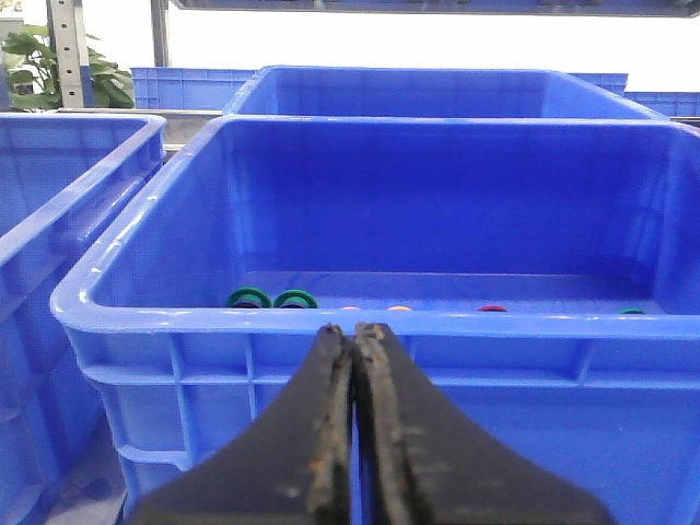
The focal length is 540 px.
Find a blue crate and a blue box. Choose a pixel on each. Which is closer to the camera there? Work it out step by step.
Blue crate: at (329, 92), depth ≈ 78.9 cm
Blue box: at (562, 221), depth ≈ 52.3 cm
Comparison: 52.3 < 78.9
Closer to the camera: blue box
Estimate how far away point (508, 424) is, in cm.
23.3
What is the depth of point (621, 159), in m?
0.495
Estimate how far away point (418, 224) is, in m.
0.524
